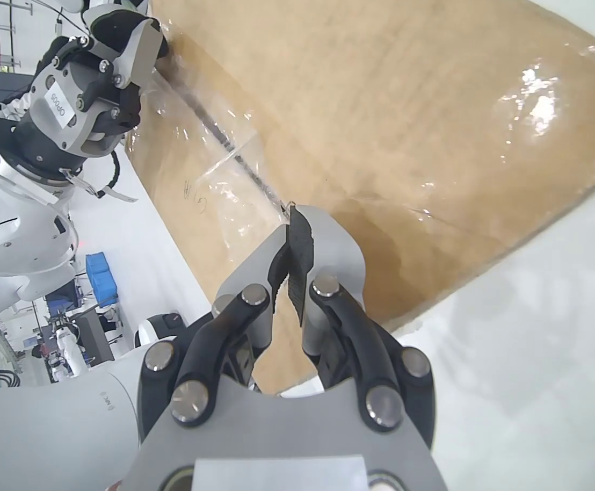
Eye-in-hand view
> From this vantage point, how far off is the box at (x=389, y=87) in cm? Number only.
10.6
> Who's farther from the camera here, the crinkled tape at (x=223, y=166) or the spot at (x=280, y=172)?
crinkled tape at (x=223, y=166)
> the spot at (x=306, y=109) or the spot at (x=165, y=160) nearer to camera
spot at (x=306, y=109)
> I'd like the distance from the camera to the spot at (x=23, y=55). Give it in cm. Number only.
330.9
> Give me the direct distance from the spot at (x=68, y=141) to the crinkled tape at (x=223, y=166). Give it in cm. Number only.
12.9
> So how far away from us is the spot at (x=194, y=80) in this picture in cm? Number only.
18.3
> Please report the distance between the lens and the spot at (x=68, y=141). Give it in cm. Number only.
18.6
